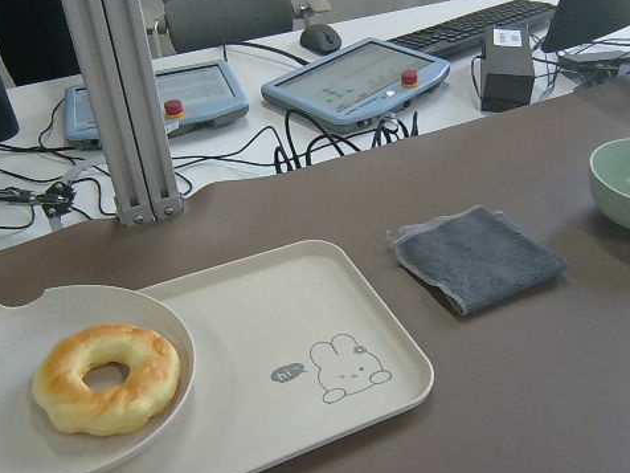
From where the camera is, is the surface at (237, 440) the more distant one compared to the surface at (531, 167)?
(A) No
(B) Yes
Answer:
A
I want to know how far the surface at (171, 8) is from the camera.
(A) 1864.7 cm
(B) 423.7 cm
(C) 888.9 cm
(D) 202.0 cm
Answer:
D
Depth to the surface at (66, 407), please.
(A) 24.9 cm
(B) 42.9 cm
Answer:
B
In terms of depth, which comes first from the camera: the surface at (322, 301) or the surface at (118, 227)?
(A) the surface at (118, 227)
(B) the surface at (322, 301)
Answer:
B
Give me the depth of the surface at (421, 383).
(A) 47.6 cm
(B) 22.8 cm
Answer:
A
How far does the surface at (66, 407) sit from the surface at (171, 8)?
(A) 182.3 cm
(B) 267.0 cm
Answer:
A
